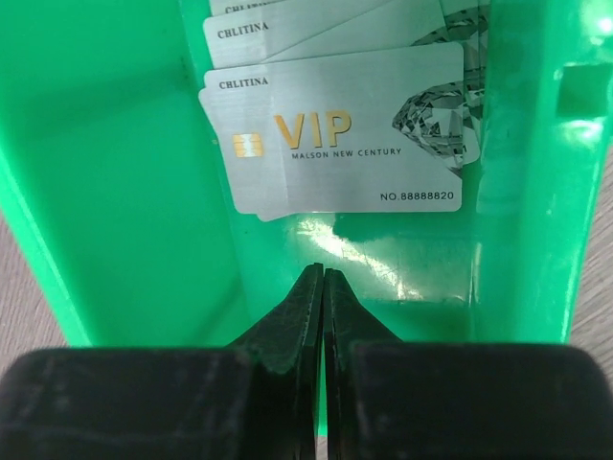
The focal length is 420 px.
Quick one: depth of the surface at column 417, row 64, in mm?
124 millimetres
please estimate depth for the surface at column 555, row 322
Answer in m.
0.073 metres
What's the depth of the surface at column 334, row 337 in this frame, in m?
0.083 metres
